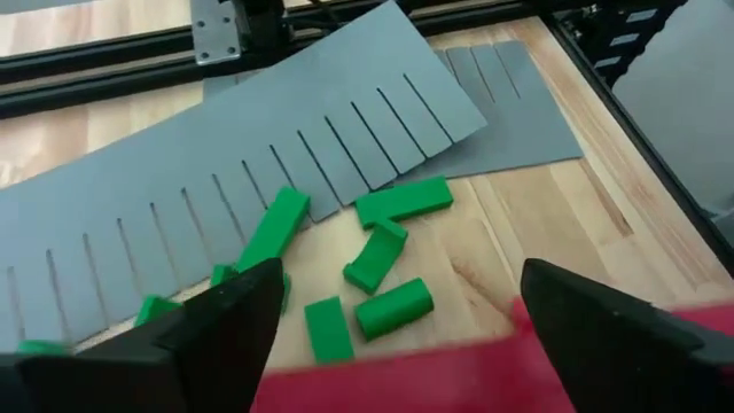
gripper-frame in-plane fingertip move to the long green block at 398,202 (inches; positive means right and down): 0.6, 2.3
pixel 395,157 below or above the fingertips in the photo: above
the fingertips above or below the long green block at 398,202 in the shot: below
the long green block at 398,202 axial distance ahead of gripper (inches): 9.4
